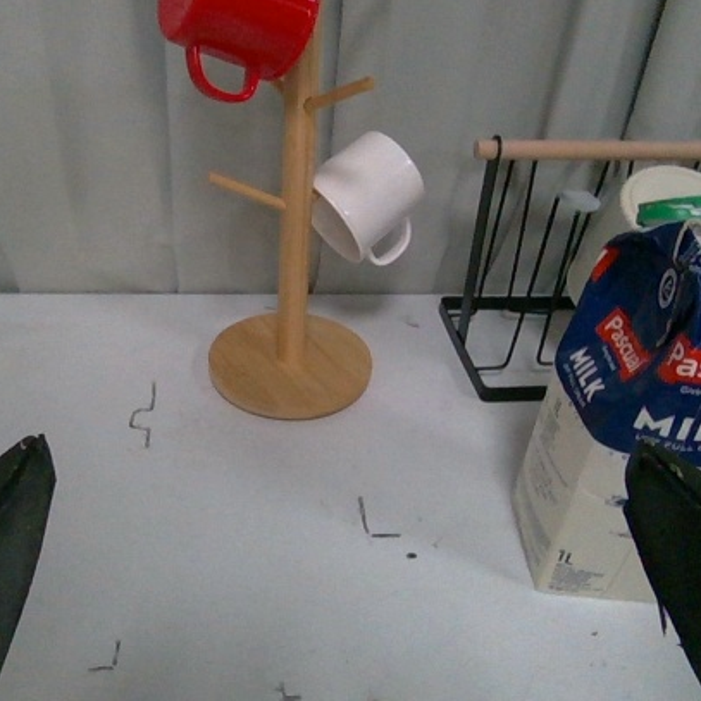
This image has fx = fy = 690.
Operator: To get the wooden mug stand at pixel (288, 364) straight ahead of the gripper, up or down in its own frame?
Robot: Shift down.
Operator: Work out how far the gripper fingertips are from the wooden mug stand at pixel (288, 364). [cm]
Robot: About 42.3 cm straight-line.
